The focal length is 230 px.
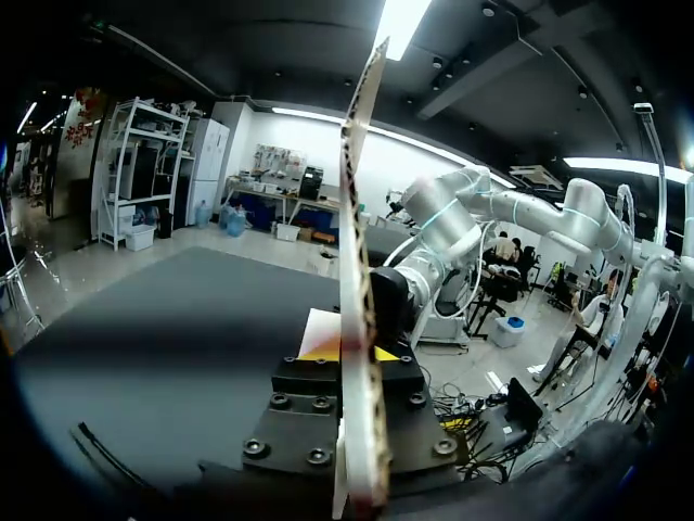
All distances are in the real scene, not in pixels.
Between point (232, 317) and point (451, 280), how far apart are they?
6.022ft

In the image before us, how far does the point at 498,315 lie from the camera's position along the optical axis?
2747 millimetres

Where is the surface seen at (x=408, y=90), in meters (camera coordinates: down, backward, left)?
(-3.040, -3.351, -1.097)

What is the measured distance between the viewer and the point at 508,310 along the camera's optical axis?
3140mm

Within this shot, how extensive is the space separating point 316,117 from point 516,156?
15.694 ft

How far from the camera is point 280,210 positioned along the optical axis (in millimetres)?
4401

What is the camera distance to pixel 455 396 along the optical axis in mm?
1196

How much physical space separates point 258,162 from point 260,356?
16.747ft

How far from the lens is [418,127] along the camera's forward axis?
4.140 metres

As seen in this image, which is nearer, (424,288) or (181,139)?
(424,288)

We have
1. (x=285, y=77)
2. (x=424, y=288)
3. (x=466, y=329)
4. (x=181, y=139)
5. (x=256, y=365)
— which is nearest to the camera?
(x=256, y=365)

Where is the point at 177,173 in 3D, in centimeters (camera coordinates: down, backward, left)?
(-124.3, -260.6, 261.8)

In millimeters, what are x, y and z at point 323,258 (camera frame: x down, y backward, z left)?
(44, -2393, 266)

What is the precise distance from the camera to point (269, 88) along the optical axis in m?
3.690

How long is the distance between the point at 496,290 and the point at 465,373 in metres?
1.384

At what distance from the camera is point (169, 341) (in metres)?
0.260

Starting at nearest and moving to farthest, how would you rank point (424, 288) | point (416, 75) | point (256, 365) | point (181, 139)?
point (256, 365) < point (424, 288) < point (181, 139) < point (416, 75)

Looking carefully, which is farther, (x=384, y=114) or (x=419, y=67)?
(x=384, y=114)

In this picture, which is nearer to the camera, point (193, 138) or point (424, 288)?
point (424, 288)

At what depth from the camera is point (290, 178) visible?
4631mm

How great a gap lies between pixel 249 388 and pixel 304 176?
4.374m

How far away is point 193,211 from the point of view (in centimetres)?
321.5

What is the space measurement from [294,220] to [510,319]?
13.083 feet
